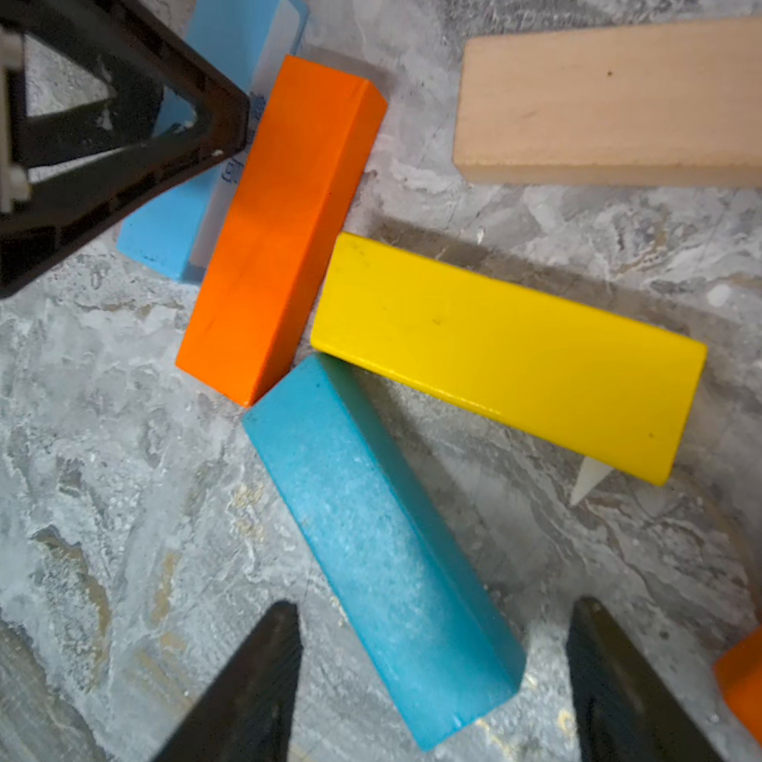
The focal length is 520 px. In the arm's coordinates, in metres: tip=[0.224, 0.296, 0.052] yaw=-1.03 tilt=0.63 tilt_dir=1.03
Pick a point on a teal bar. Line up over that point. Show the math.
Teal bar: at (377, 536)
Where the gripper would land: (494, 560)
Error right in the image ≈ -0.026 m
Error up in the image ≈ 0.007 m
Image right, in the arm's axes = (cos(yaw), sin(yaw)) = (cos(-1.03), sin(-1.03)) = (0.515, -0.857)
Image up, in the arm's axes = (-sin(yaw), cos(yaw)) = (0.857, 0.515)
Move = error right × image right + error up × image up = -0.026 × (0.515, -0.857) + 0.007 × (0.857, 0.515) = (-0.007, 0.026) m
Target = tip + move = (0.224, 0.296) + (-0.007, 0.026) = (0.217, 0.322) m
Length of the move = √((-0.007)² + 0.026²) = 0.027 m
Lined up before the move (within 0.02 m)? 0.027 ≥ 0.02, so no
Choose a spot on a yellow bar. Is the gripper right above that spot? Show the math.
Yellow bar: at (506, 355)
Where the gripper would land: (494, 560)
Error right in the image ≈ 0.007 m
Error up in the image ≈ 0.048 m
Image right, in the arm's axes = (cos(yaw), sin(yaw)) = (cos(-1.03), sin(-1.03)) = (0.515, -0.857)
Image up, in the arm's axes = (-sin(yaw), cos(yaw)) = (0.857, 0.515)
Move = error right × image right + error up × image up = 0.007 × (0.515, -0.857) + 0.048 × (0.857, 0.515) = (0.045, 0.019) m
Target = tip + move = (0.224, 0.296) + (0.045, 0.019) = (0.269, 0.315) m
Length of the move = √(0.045² + 0.019²) = 0.049 m
Lined up (within 0.02 m)? 0.049 ≥ 0.02, so no
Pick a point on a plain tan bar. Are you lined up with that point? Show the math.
Plain tan bar: at (683, 94)
Where the gripper would land: (494, 560)
Error right in the image ≈ 0.046 m
Error up in the image ≈ 0.100 m
Image right, in the arm's axes = (cos(yaw), sin(yaw)) = (cos(-1.03), sin(-1.03)) = (0.515, -0.857)
Image up, in the arm's axes = (-sin(yaw), cos(yaw)) = (0.857, 0.515)
Move = error right × image right + error up × image up = 0.046 × (0.515, -0.857) + 0.100 × (0.857, 0.515) = (0.109, 0.012) m
Target = tip + move = (0.224, 0.296) + (0.109, 0.012) = (0.333, 0.308) m
Length of the move = √(0.109² + 0.012²) = 0.110 m
Lined up (within 0.02 m)? 0.110 ≥ 0.02, so no
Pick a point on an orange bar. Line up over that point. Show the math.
Orange bar: at (280, 222)
Where the gripper would land: (494, 560)
Error right in the image ≈ -0.055 m
Error up in the image ≈ 0.083 m
Image right, in the arm's axes = (cos(yaw), sin(yaw)) = (cos(-1.03), sin(-1.03)) = (0.515, -0.857)
Image up, in the arm's axes = (-sin(yaw), cos(yaw)) = (0.857, 0.515)
Move = error right × image right + error up × image up = -0.055 × (0.515, -0.857) + 0.083 × (0.857, 0.515) = (0.043, 0.090) m
Target = tip + move = (0.224, 0.296) + (0.043, 0.090) = (0.267, 0.386) m
Length of the move = √(0.043² + 0.090²) = 0.100 m
Lined up before the move (within 0.02 m)? 0.100 ≥ 0.02, so no
